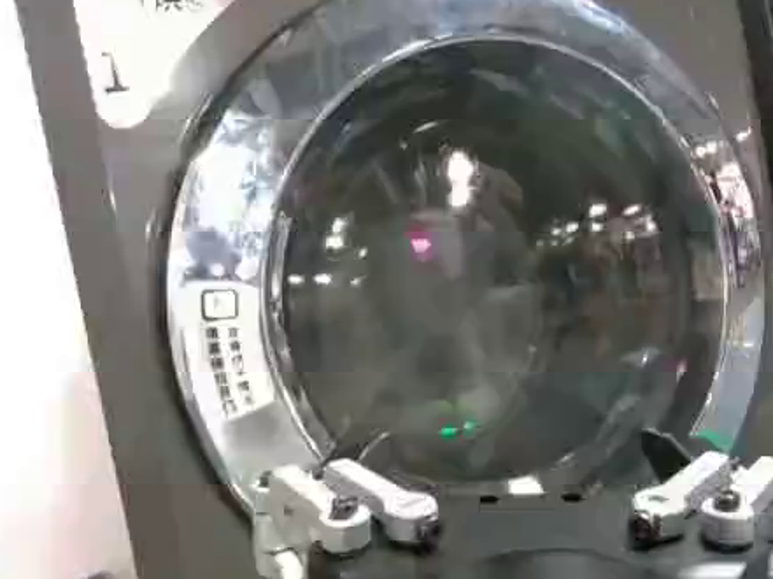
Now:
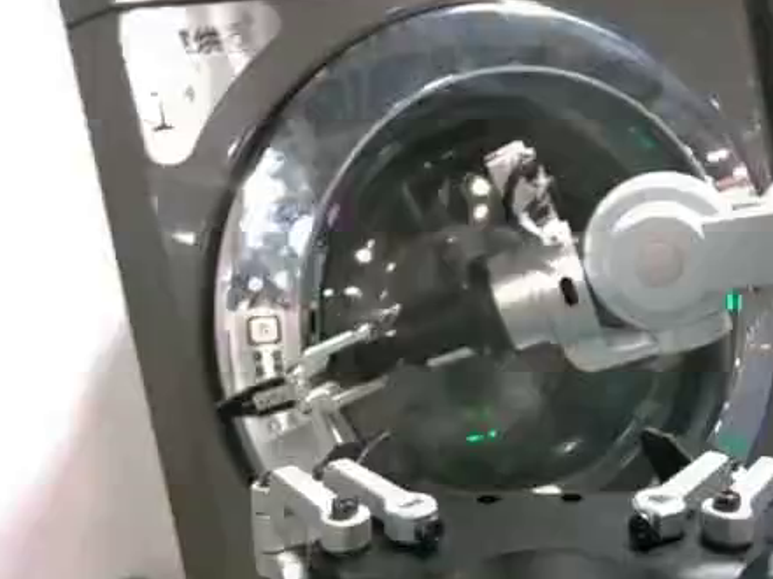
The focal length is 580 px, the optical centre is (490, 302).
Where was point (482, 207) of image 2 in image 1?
[460, 190]
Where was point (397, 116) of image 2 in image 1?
[368, 82]
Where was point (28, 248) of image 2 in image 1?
out of view
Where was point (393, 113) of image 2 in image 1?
[364, 78]
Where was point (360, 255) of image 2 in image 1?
[328, 234]
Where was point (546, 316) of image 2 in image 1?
moved
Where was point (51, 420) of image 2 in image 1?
[13, 412]
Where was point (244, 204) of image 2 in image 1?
[200, 170]
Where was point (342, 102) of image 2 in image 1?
[309, 65]
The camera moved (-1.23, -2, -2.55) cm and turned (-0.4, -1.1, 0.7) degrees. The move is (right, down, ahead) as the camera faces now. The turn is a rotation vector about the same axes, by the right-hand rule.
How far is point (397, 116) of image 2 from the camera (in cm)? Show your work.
Match in image 1: (368, 82)
Lens distortion: small
With the camera's turn undone = (368, 82) rotated by (0.4, 1.1, -0.7) degrees = (377, 80)
Shift in y = 80 - 116 = -36 px
Pixels from centre = 80 - 302 = -222 px
Depth = (focal length * move down - pixels from centre * move ahead) / shift = (580 * (-2) - (-222) * (-2.55)) / (-36) = (-1160 - 566.1) / (-36) = -1726.1 / (-36) = 47.9 cm
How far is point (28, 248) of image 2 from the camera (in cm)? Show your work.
Match in image 1: out of view, so can't triangulate
Depth ~ 107.3 cm
